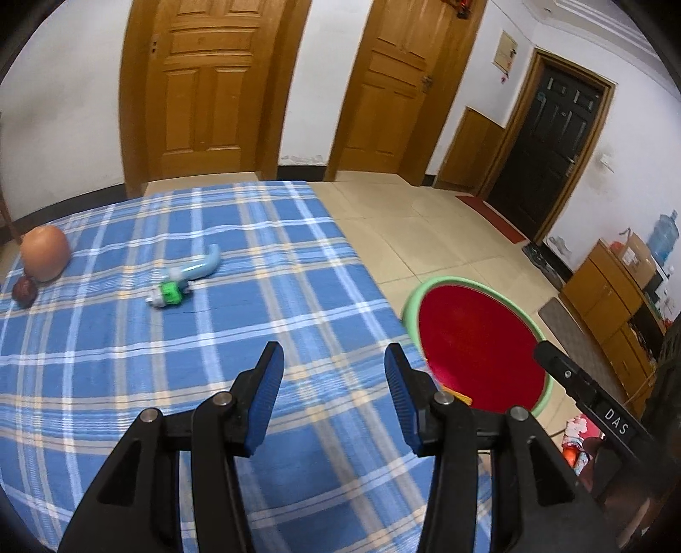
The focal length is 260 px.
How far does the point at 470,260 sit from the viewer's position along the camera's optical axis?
147.7 cm

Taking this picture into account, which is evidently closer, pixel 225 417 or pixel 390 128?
pixel 225 417

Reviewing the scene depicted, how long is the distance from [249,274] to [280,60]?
1455mm

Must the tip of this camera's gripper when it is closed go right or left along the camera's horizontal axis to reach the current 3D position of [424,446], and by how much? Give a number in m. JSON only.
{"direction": "right", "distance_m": 0.026}

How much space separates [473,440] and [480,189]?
3.060 meters

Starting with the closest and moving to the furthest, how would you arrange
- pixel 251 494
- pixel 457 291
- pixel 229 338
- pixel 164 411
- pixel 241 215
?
pixel 251 494
pixel 164 411
pixel 229 338
pixel 241 215
pixel 457 291

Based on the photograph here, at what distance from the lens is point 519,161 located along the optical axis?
79.87 inches

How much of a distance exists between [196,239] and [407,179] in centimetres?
225.1

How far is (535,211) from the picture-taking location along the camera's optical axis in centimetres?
199.0

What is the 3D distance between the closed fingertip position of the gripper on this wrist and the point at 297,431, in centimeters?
8.5

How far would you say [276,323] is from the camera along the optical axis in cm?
22.5

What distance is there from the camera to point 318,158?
62.84 inches

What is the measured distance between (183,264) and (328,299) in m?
0.160

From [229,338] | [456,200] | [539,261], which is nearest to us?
[229,338]

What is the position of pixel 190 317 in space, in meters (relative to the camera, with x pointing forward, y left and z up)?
(0.205, 0.131, -0.032)

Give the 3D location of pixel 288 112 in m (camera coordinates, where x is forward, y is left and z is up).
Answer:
(1.265, 0.283, 0.974)

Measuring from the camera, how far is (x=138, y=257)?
9.17 inches

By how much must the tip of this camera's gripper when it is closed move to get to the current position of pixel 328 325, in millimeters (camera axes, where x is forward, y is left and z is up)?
(106, 8, -5)

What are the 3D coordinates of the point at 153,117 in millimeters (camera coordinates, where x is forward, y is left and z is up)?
(1039, 1100, 986)

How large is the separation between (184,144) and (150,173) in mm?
302

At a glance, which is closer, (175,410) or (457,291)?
(175,410)

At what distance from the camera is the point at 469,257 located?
150.0cm

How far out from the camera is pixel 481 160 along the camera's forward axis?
87.10 inches

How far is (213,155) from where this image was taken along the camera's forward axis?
1.420m

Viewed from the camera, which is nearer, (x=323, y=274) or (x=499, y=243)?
(x=323, y=274)

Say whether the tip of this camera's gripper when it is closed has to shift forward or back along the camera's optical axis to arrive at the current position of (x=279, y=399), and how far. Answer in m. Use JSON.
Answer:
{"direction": "forward", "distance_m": 0.047}

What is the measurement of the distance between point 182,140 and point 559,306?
2810mm
